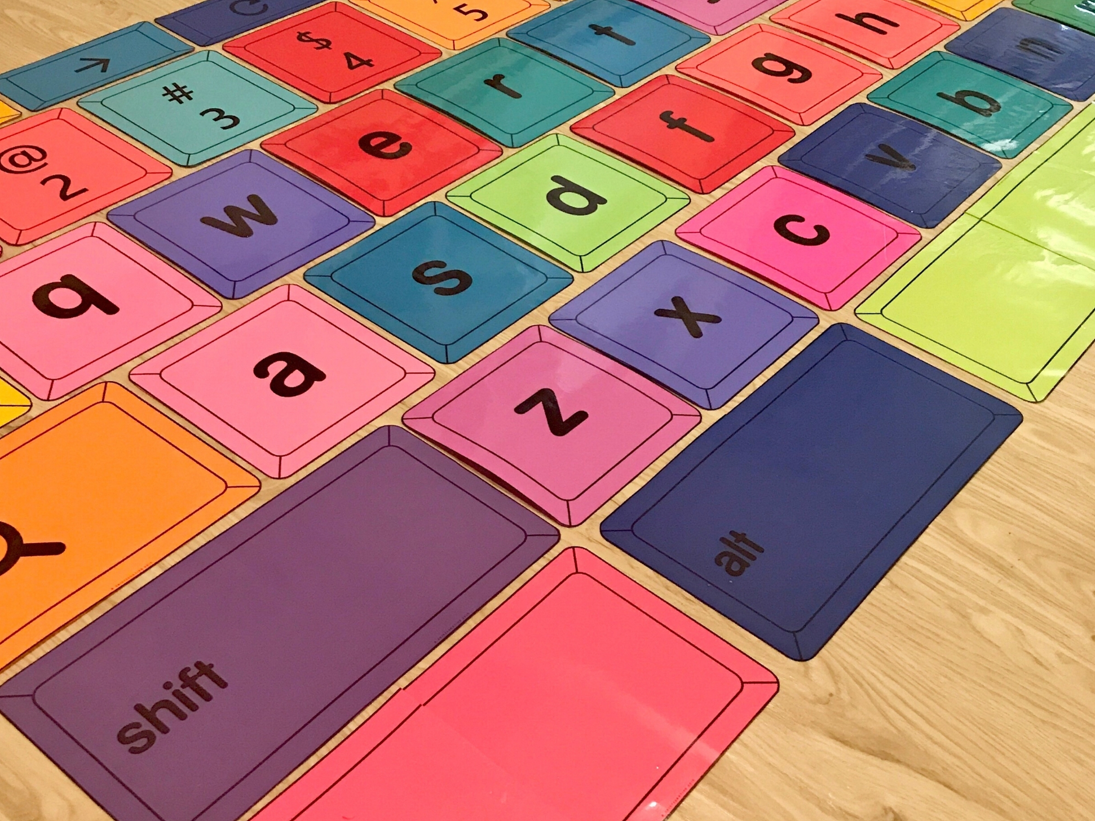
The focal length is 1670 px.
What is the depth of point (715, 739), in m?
1.457
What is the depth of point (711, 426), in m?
1.680
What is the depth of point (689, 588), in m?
1.549
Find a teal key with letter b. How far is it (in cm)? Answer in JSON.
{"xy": [973, 102], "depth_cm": 213.4}
